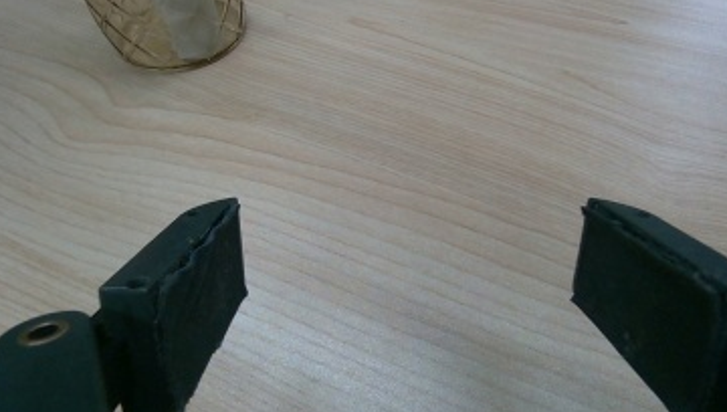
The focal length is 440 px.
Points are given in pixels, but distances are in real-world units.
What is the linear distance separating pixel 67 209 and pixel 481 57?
19.7cm

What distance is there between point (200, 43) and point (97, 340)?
18.2 centimetres

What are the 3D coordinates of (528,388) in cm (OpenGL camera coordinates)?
(4.9, -5.4, -13.0)

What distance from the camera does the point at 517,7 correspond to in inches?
9.62

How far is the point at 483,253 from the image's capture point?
15.6cm

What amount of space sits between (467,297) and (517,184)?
0.054 meters

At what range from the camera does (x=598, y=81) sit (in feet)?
0.677

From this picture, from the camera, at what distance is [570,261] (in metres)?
0.153

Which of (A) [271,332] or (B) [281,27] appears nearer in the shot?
(A) [271,332]

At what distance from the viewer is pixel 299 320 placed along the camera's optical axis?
0.471ft

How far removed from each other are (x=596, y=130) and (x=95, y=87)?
0.235 m

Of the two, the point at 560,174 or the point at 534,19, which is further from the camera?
the point at 534,19

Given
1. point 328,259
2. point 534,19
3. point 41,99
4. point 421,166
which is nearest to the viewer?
point 328,259

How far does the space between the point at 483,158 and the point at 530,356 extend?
8.0 centimetres

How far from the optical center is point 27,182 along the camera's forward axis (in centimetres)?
17.9

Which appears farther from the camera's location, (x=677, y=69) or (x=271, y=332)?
(x=677, y=69)

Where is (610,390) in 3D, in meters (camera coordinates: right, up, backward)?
(0.073, -0.055, -0.129)

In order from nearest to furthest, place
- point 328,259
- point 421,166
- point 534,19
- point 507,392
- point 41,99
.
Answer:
1. point 507,392
2. point 328,259
3. point 421,166
4. point 41,99
5. point 534,19

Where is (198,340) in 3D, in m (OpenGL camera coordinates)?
(-0.029, -0.023, -0.077)

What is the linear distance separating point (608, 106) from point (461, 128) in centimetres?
7.1

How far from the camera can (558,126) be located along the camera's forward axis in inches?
7.49

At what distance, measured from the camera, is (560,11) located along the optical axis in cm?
24.2

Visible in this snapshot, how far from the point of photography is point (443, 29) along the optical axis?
233mm
